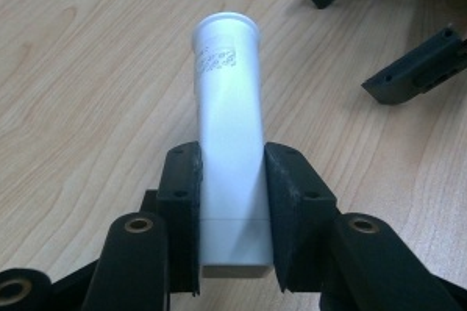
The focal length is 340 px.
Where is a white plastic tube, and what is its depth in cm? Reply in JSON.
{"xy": [235, 232], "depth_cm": 8.3}
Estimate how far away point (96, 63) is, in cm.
20.4
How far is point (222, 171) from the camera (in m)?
0.091
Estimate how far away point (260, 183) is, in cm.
9.0
